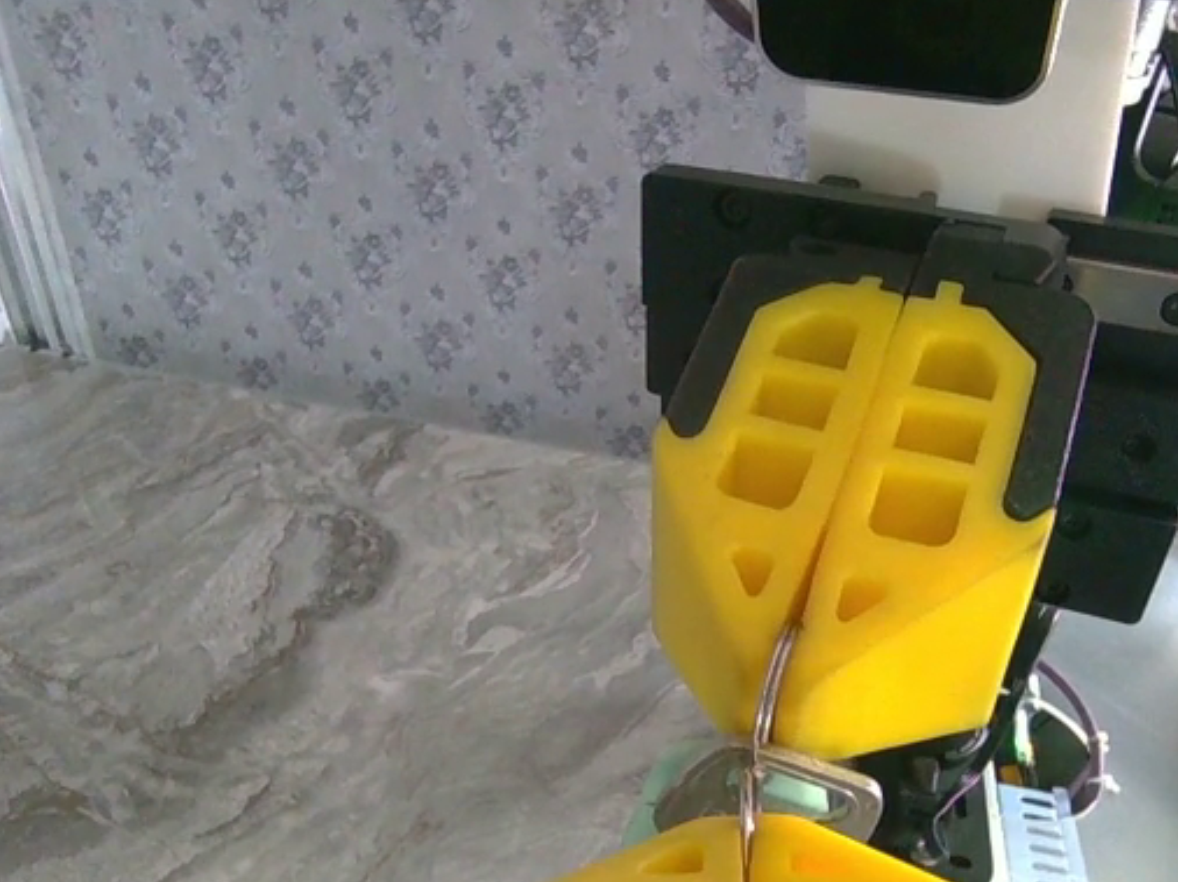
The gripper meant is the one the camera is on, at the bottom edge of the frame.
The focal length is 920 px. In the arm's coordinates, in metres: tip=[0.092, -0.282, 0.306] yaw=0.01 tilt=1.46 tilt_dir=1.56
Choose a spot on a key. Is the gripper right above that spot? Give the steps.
Key: at (797, 778)
Spot straight below the gripper: below the picture
Offset right in the picture ≈ 0.006 m
Offset up in the picture ≈ 0.010 m
Picture right, in the arm's axes = (cos(yaw), sin(yaw)) = (cos(0.01), sin(0.01)) = (1.000, 0.010)
Picture up, in the arm's axes = (-sin(yaw), cos(yaw)) = (-0.010, 1.000)
Move = offset right × picture right + offset up × picture up = 0.006 × (1.000, 0.010) + 0.010 × (-0.010, 1.000) = (0.006, 0.010) m
New position = tip + move = (0.092, -0.282) + (0.006, 0.010) = (0.098, -0.272) m
Distance to move = √(0.006² + 0.010²) = 0.012 m
Lined up (within 0.02 m)? 0.012 < 0.02, so yes
